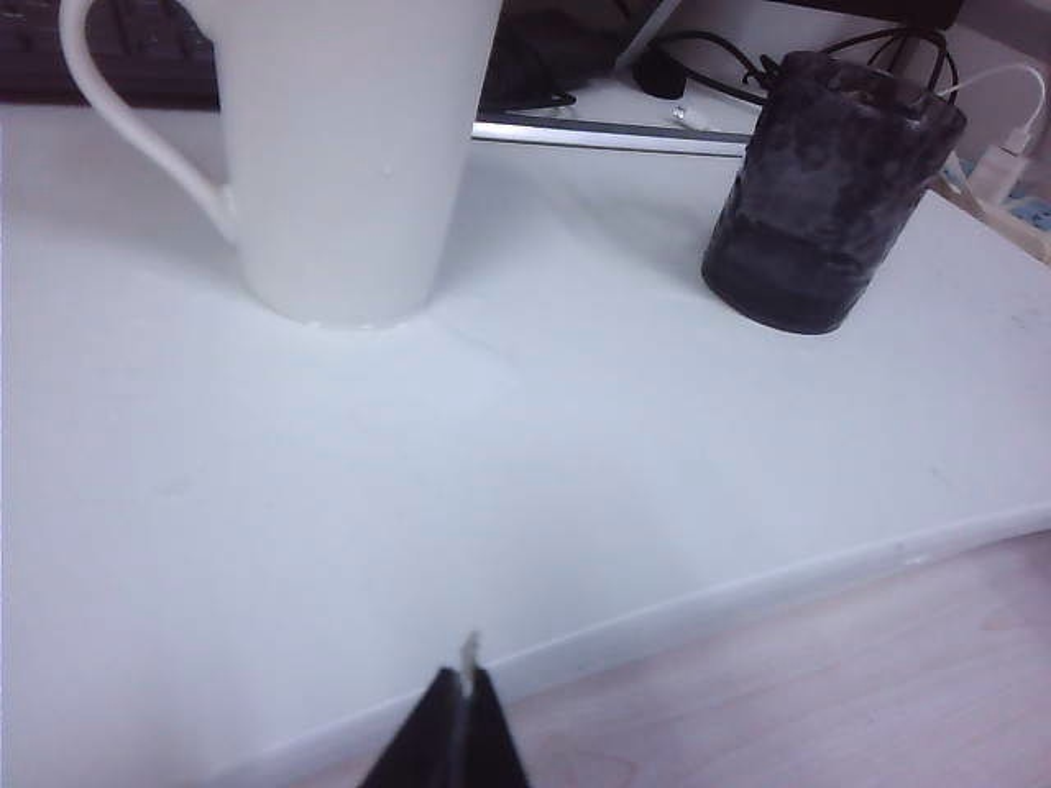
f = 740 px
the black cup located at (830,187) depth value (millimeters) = 288
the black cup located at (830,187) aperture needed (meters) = 0.069
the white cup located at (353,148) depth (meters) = 0.216
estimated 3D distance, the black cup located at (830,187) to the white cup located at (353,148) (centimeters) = 18.0
